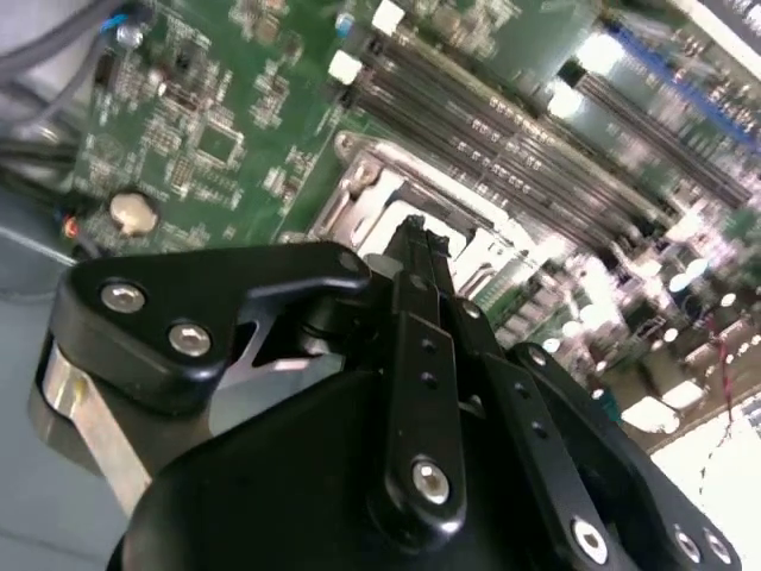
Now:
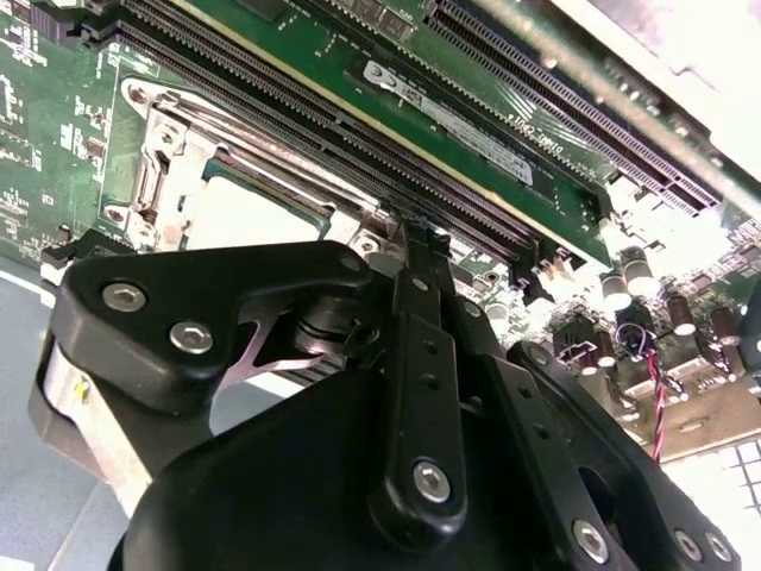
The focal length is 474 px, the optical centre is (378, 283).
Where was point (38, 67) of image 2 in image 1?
[271, 126]
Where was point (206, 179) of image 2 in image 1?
[387, 205]
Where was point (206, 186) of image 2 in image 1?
[385, 210]
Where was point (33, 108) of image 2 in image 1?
[252, 157]
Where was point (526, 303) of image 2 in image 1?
[622, 283]
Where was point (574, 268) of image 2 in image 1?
[660, 250]
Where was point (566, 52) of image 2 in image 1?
[656, 107]
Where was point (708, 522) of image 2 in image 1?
on the gripper
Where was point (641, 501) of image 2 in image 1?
on the gripper
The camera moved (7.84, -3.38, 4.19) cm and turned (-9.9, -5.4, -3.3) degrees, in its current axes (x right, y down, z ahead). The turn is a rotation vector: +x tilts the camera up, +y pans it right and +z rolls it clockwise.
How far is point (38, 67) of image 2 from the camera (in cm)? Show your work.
Same point in image 1: (271, 126)
Lens distortion: small
With the camera's turn undone = (271, 126) rotated by (9.9, 5.4, 3.3) degrees = (323, 27)
Disparity in x = 323 - 38 = 285 px
Pixels from centre = 323 - 378 = -55 px
Depth = (focal length * move right - pixels from centre * move ahead) / disparity = (474 * 7.84 - (-55) * 4.19) / 285 = (3716.16 - (-230.45)) / 285 = 3946.61 / 285 = 13.8 cm
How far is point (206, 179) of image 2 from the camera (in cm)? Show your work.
Same point in image 1: (387, 205)
Lens distortion: small
With the camera's turn undone = (387, 205) rotated by (9.9, 5.4, 3.3) degrees = (441, 119)
Disparity in x = 441 - 206 = 235 px
Pixels from centre = 441 - 378 = 63 px
Depth = (focal length * move right - pixels from centre * move ahead) / disparity = (474 * 7.84 - 63 * 4.19) / 235 = (3716.16 - 263.97) / 235 = 3452.19 / 235 = 14.7 cm
